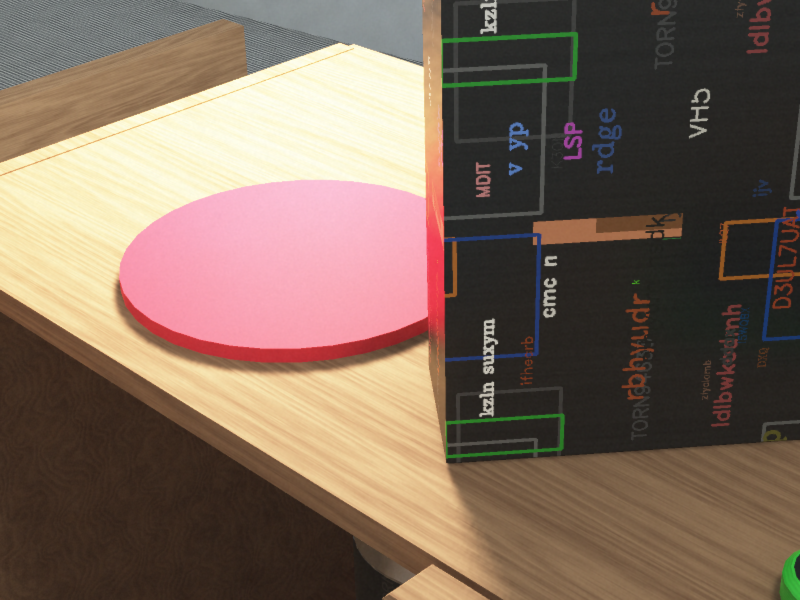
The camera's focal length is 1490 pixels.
Measured from the camera, point (441, 145) is 0.29 meters away.
As far as I can tell, the coaster at (283, 271) is 0.39 meters from the camera.
Point (212, 424) lies at a distance from the coaster at (283, 271) of about 0.06 meters.
Point (781, 426) and point (267, 549) differ in depth, and the closer of them is point (781, 426).
